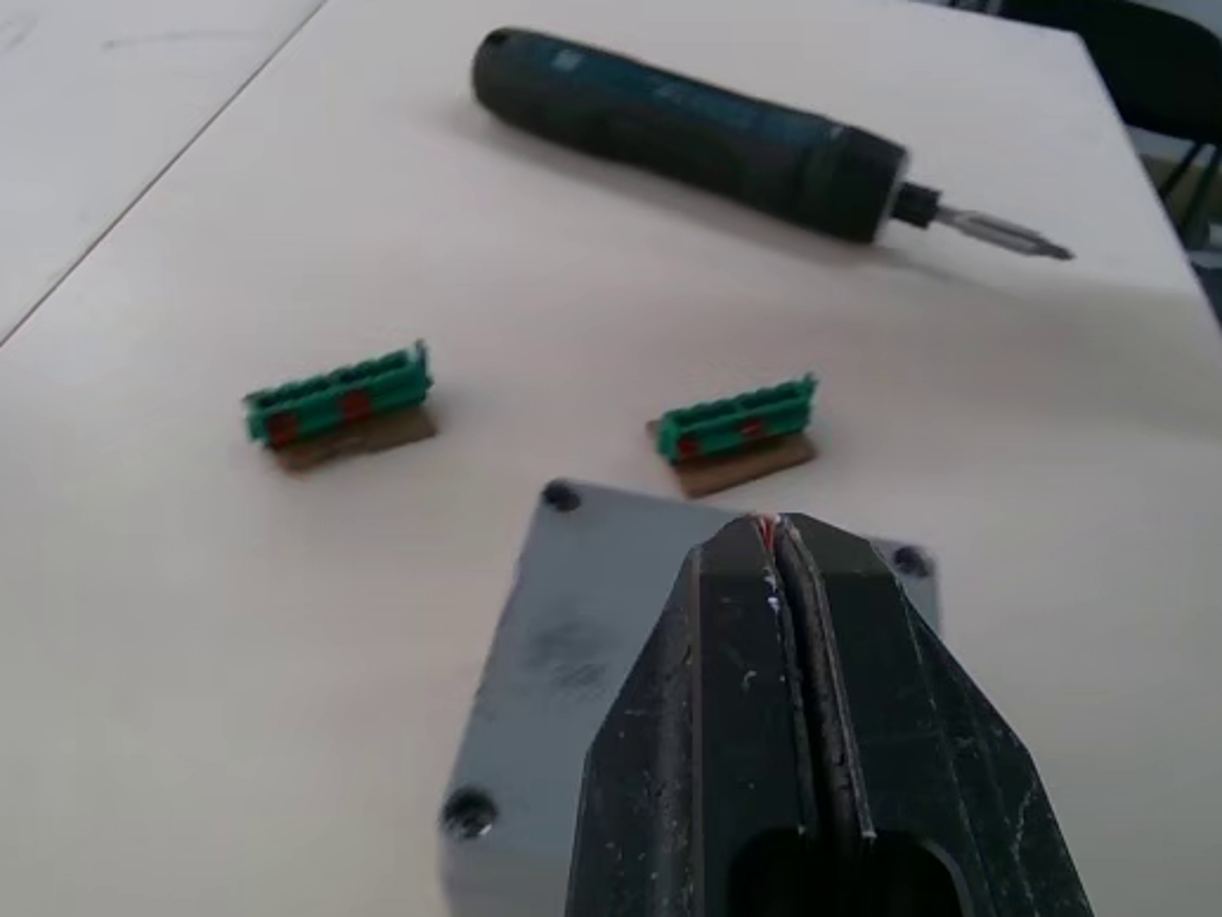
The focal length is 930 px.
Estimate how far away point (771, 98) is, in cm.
39.9
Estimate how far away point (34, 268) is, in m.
0.267
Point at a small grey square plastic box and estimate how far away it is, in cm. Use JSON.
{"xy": [603, 551], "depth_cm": 16.0}
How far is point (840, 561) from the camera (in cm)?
7.7
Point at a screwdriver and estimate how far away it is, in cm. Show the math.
Pixel: (830, 178)
Edges: (476, 59), (1068, 256)
Apparent size = √((1068 − 476)² + (256 − 59)²) = 624 px
Physical size ≈ 22.1 cm
Distance from the camera = focal length × physical size ÷ apparent size = 930 × 22.1 ÷ 624 = 32.9 cm
